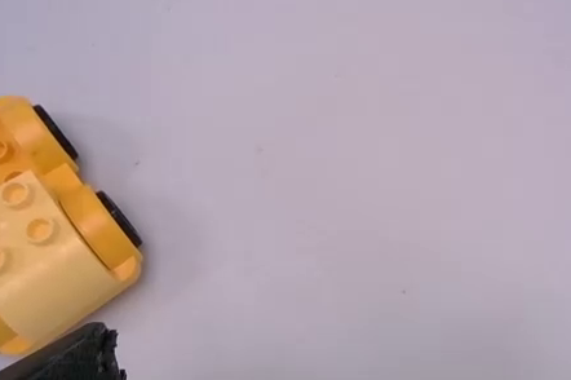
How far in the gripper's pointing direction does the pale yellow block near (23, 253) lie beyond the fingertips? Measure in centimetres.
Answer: 6.5cm
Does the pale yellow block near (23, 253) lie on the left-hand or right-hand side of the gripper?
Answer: left
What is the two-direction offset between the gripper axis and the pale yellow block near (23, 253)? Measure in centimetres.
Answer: left 11.1cm, down 2.6cm
